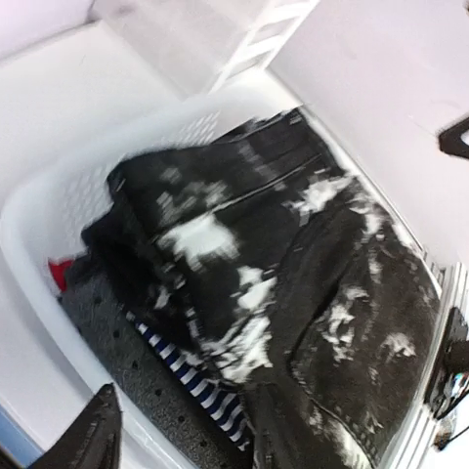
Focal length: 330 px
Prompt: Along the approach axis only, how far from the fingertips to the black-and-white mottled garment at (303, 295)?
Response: 8.6 centimeters forward.

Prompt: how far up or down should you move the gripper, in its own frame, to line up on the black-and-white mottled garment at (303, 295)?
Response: 2.4 centimeters down.

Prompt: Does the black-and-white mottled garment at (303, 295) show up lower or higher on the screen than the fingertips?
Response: Higher.

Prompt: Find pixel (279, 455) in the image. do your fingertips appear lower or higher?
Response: Higher.

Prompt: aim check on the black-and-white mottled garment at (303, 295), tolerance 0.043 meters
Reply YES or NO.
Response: NO.

